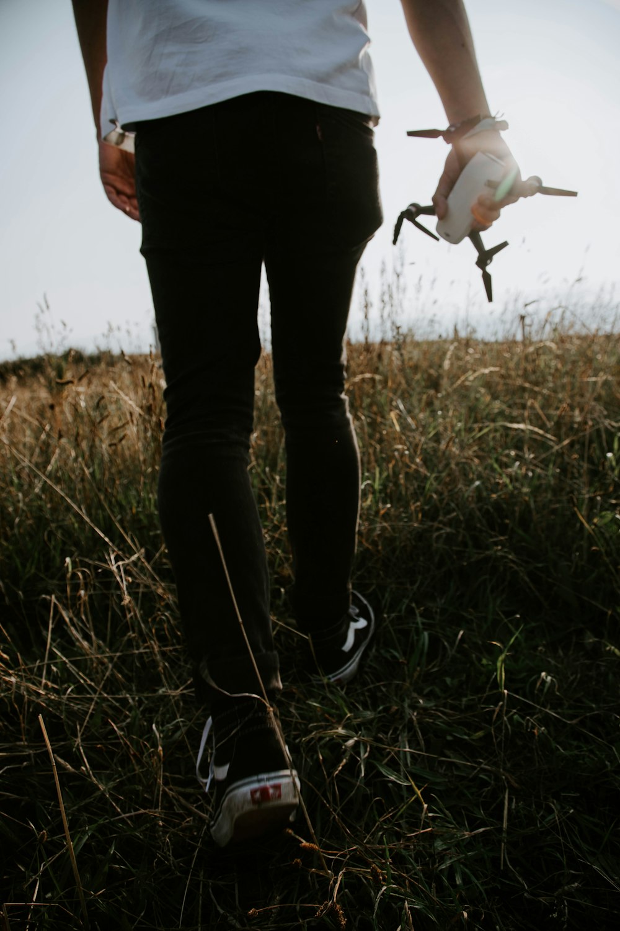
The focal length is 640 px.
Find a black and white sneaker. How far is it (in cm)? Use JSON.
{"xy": [248, 774], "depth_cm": 77.8}
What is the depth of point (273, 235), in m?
0.86
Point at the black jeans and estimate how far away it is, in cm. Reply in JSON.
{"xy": [215, 353], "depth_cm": 83.3}
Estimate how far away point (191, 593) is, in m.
0.82
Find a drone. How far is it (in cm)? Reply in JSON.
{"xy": [469, 195], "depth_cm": 91.3}
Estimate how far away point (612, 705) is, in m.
1.01
